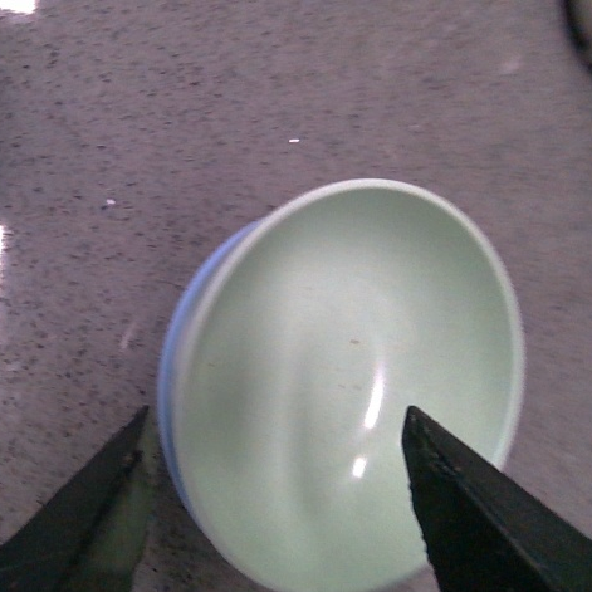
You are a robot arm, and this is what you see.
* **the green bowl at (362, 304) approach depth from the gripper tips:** 4.7 in
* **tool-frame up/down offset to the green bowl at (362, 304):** down by 1.6 in
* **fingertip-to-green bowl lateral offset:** right by 2.0 in
